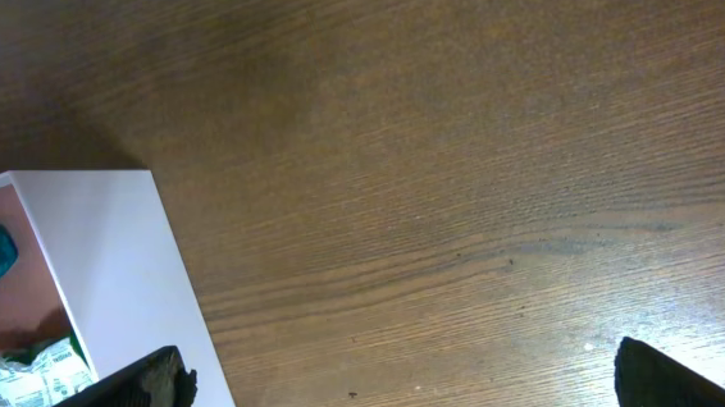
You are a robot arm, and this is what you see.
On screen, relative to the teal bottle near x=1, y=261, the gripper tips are lower.
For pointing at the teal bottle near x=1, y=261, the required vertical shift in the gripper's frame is down.
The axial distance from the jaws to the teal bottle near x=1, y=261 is 17.0 cm.
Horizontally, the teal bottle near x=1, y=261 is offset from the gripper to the left.
